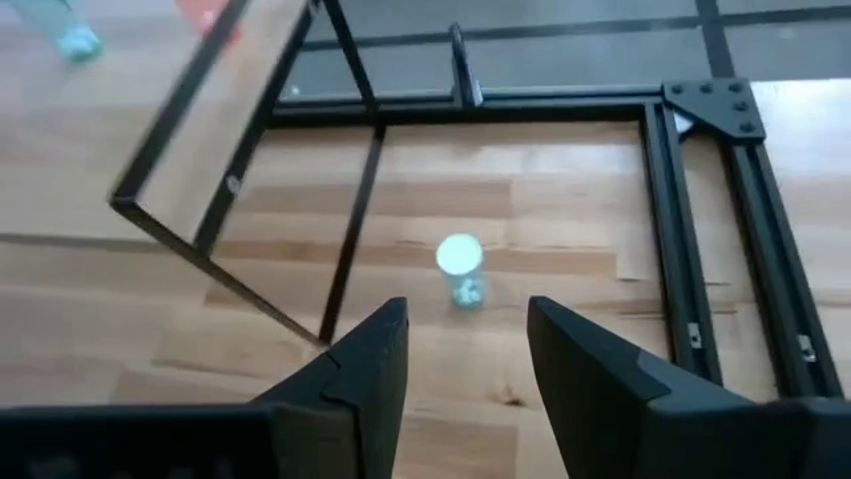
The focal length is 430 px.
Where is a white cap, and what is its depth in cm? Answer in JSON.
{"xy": [459, 250], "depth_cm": 25.2}
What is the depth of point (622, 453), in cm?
6.4
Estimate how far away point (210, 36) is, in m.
0.19
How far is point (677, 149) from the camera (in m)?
0.31
